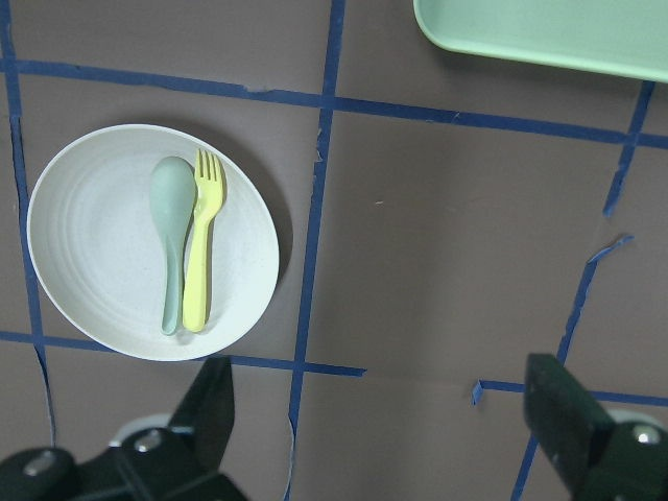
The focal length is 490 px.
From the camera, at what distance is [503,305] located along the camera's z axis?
0.431 m

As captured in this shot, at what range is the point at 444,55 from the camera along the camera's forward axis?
0.360 meters

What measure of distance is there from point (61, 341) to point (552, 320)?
1.464ft

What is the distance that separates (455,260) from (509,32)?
7.08 inches

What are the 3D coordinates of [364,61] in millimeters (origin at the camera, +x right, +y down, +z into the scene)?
(17, -139, 362)

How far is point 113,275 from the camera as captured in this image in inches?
16.44

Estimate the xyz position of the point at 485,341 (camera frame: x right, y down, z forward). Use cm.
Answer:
(13.0, 8.4, 44.3)

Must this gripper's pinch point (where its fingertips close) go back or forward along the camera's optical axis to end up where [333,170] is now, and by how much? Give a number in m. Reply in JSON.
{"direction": "forward", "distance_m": 0.232}

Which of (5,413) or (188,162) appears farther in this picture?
(5,413)

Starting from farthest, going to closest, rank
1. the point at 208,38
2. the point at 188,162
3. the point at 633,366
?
the point at 633,366
the point at 188,162
the point at 208,38

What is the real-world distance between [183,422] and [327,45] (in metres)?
0.313

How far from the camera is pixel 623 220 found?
40.4cm

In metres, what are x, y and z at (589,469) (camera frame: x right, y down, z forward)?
(0.051, 0.045, 0.100)

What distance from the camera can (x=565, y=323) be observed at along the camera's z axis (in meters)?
0.436

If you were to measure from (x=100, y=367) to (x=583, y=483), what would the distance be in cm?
46.4

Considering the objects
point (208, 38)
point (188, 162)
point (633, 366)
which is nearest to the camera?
point (208, 38)

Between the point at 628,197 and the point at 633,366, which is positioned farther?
the point at 633,366

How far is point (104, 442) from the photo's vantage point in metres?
0.485

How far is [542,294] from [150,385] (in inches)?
14.52

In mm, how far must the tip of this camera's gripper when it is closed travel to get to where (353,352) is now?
294

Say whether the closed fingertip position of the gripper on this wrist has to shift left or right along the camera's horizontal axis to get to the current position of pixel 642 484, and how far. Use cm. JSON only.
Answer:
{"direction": "right", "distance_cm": 3.9}

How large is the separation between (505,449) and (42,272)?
0.453 m

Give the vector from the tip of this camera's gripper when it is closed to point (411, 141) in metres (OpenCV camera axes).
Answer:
(0.043, -0.123, 0.223)

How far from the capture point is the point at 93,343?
0.447 meters

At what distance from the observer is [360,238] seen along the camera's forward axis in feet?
1.346

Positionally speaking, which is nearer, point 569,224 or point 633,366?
point 569,224

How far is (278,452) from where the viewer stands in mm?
488
